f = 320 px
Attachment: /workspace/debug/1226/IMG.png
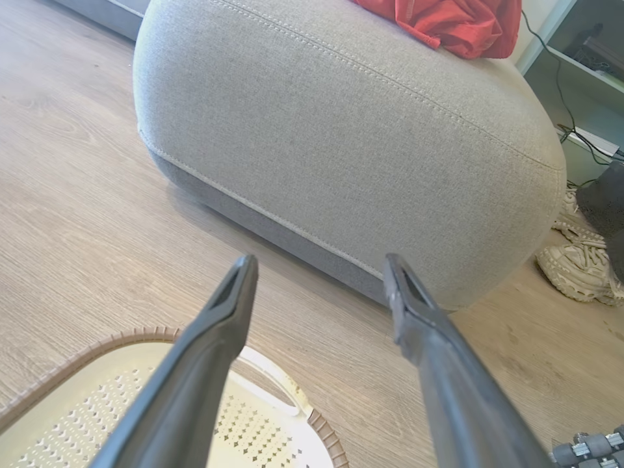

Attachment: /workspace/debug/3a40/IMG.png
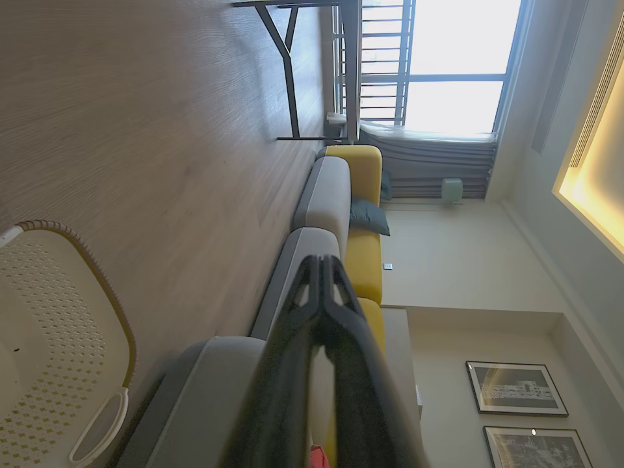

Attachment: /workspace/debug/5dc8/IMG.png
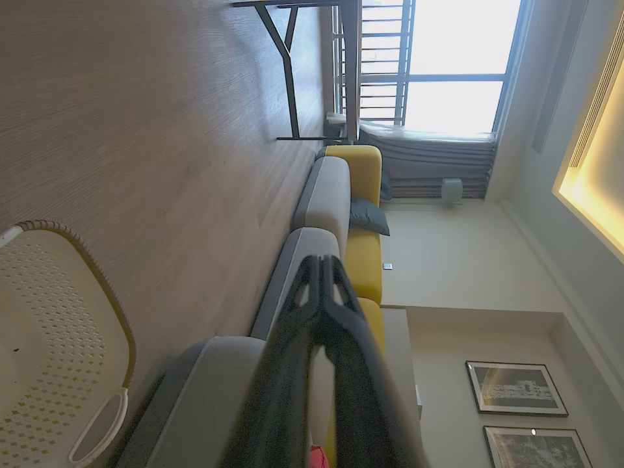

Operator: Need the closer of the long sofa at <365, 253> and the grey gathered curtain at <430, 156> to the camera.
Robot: The long sofa
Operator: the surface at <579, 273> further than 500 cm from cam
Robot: No
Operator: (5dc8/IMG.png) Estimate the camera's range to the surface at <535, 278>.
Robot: 262.6 cm
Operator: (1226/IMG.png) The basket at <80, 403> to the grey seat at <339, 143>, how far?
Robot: 32.9 cm
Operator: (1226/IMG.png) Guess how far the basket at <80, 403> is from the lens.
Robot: 25.0 cm
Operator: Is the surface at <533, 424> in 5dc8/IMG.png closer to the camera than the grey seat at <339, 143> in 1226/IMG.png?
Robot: No
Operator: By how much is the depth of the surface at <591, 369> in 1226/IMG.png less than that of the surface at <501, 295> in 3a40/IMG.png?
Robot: 189.5 cm
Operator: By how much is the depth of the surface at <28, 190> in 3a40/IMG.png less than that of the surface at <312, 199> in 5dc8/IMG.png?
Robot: 172.9 cm
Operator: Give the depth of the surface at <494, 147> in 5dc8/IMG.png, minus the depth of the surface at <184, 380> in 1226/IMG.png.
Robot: 323.7 cm
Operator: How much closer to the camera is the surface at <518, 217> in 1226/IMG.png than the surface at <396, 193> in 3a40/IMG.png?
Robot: 340.9 cm
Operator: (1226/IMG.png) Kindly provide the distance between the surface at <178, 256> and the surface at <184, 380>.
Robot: 47.4 cm
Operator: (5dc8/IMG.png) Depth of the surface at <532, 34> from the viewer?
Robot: 264.7 cm
